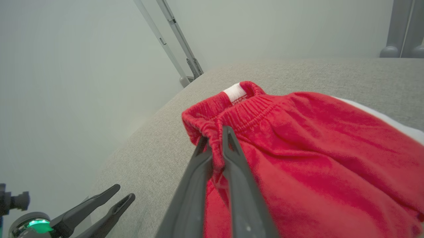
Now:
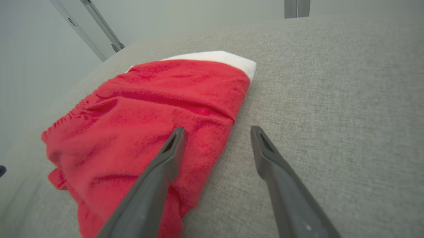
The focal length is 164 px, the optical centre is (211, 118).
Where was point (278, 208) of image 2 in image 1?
on the gripper
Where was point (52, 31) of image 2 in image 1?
[146, 48]
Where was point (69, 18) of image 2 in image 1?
[160, 38]
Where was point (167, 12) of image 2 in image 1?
[246, 34]
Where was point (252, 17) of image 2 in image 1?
[345, 44]
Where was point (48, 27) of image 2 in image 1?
[144, 45]
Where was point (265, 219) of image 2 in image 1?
out of view
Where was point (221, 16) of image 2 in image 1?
[306, 40]
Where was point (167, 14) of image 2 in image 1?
[246, 36]
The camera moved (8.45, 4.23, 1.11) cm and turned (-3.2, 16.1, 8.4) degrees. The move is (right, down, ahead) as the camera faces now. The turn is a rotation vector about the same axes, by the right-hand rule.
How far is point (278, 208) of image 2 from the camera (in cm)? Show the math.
Match in image 1: it moves with the camera, so can't triangulate
Estimated depth ≈ 6.5 cm
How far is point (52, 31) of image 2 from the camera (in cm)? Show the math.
Match in image 1: (146, 48)
Lens distortion: too large to triangulate
Estimated depth ≈ 61.5 cm
